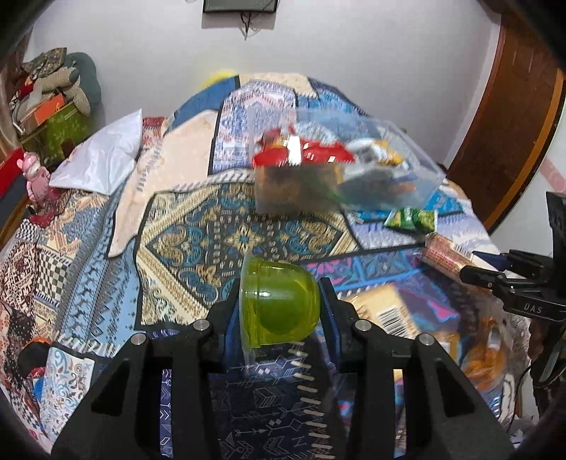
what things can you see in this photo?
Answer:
there's a patterned patchwork cover, a clear bin with packets in it, a green cup, a few loose snack packs, a pink toy, a white bag or cloth, a brown door and part of another robot arm.
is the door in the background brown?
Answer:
yes, the door at the right is brown.
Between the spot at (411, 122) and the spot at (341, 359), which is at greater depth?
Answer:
The spot at (411, 122) is deeper.
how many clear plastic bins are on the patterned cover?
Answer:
just one
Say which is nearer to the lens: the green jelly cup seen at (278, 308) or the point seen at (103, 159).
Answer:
The green jelly cup is nearer the lens.
